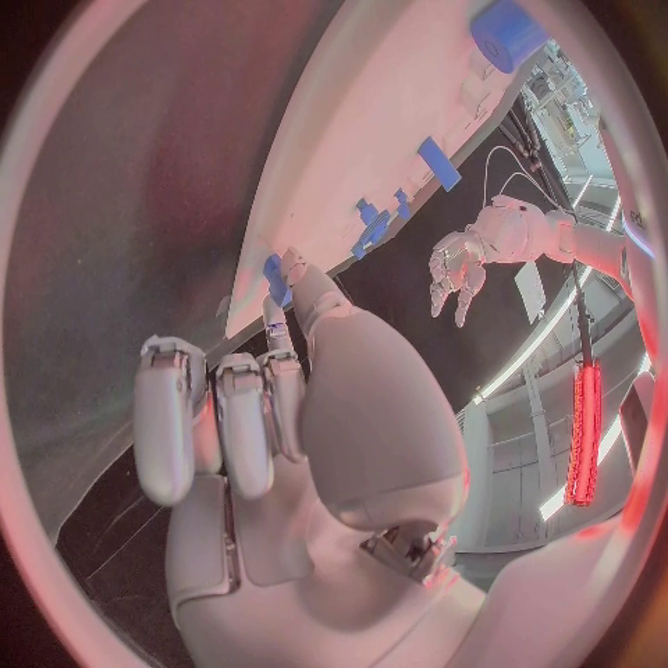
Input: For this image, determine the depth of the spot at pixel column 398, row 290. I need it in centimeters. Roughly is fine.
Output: 100cm
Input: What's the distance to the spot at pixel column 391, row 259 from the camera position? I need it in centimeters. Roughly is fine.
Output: 98cm
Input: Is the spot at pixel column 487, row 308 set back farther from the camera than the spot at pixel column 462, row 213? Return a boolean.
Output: True
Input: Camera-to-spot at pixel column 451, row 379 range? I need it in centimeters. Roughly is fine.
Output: 101cm
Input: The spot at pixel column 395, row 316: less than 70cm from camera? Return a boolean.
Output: False
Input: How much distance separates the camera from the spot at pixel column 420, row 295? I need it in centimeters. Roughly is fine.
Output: 98cm
